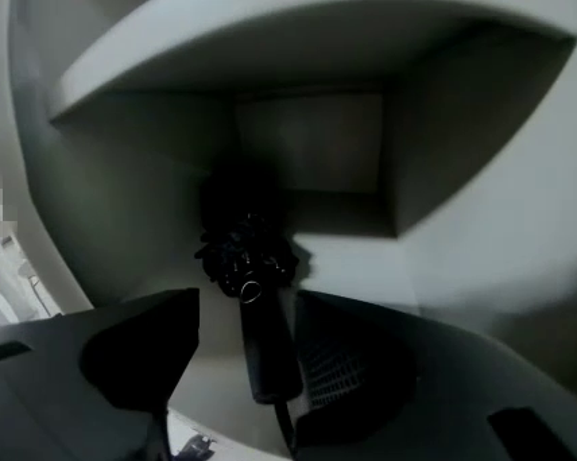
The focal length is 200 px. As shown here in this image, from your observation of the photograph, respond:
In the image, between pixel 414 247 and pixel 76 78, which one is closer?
pixel 76 78

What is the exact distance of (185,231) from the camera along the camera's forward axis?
0.816 ft

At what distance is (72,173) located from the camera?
10.0 cm

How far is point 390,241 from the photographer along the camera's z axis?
0.898ft

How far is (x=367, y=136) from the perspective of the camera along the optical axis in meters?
0.354

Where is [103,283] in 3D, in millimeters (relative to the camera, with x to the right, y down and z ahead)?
(-162, 57, 141)

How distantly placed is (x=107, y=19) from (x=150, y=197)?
0.200 metres

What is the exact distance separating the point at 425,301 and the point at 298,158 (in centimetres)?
33.2

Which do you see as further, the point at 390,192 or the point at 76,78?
the point at 390,192

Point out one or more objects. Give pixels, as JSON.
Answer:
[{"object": "umbrella", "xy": [255, 295]}]

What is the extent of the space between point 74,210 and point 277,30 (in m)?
0.186

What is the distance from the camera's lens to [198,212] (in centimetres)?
27.2

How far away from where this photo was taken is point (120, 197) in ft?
0.490

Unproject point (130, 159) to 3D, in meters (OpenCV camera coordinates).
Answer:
(-0.151, -0.063, 0.151)

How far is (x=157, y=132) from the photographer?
17.6cm

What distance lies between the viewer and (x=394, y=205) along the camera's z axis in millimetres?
280

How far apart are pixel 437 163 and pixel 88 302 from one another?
324 millimetres

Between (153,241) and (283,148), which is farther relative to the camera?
(283,148)
